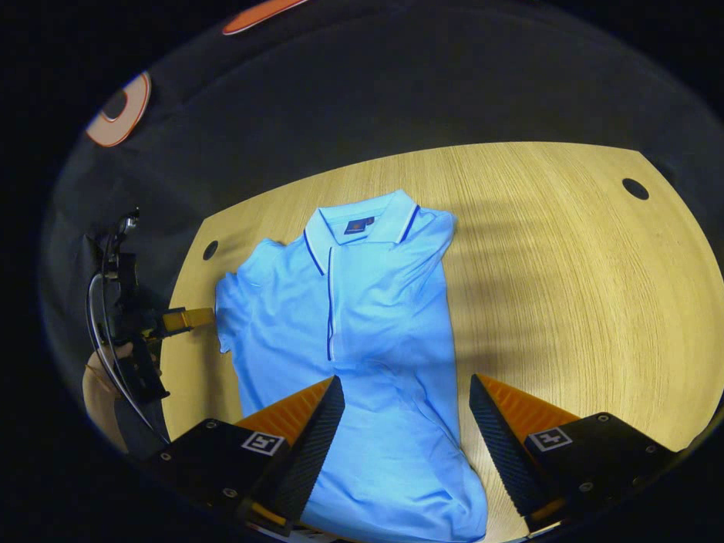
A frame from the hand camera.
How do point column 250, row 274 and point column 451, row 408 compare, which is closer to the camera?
point column 451, row 408
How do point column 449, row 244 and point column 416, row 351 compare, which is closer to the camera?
point column 416, row 351
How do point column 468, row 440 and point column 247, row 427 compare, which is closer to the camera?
point column 247, row 427
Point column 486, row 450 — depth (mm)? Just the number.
143
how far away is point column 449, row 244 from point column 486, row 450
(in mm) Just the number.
256
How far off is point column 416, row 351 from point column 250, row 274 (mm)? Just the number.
287
